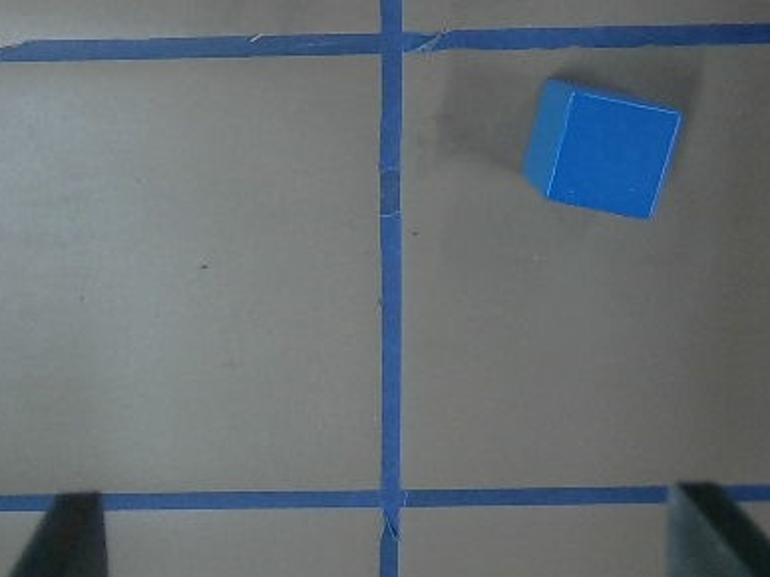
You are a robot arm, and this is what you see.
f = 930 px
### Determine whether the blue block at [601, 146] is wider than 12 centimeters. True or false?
false

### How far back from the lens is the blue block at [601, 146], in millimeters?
395 millimeters.

